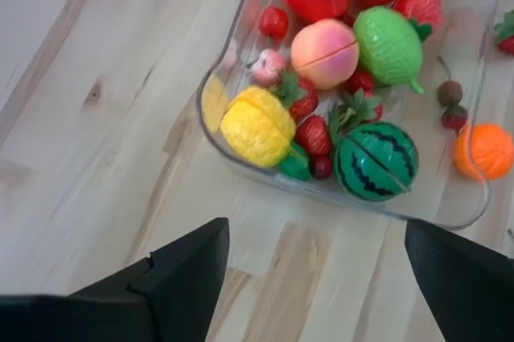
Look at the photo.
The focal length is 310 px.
If the camera image were flipped horizontally, on which side of the yellow fruit seen at (257, 127) would the striped green watermelon seen at (376, 162) appear, left or right?
A. right B. left
B
Which edge should a side-to-side scan start from, left or right, if the yellow fruit seen at (257, 127) is meant to come after the striped green watermelon seen at (376, 162)?
A. left B. right
B
